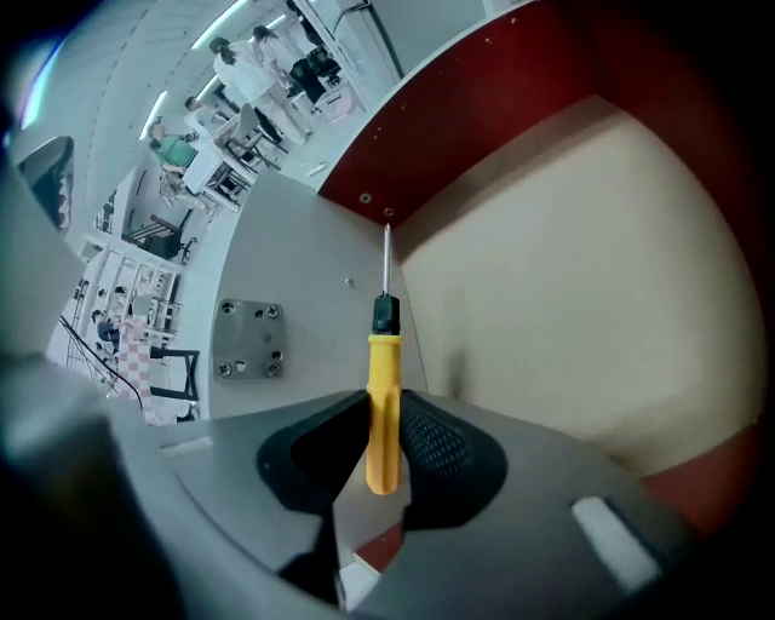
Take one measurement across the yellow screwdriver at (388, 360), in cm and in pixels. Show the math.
Real size: about 1.8 cm
Endpoints: (369, 360), (400, 360)
Size in pixels = 400 - 369 = 31 px
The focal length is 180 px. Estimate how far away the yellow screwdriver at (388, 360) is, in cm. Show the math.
Depth = focal length * real size / size in pixels = 180 * 1.8 / 31 = 10.5 cm
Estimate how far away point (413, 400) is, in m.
0.09
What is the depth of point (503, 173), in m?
0.13
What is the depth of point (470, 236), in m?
0.15
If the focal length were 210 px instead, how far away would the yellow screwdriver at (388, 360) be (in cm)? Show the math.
Depth = focal length * real size / size in pixels = 210 * 1.8 / 31 = 12.2 cm
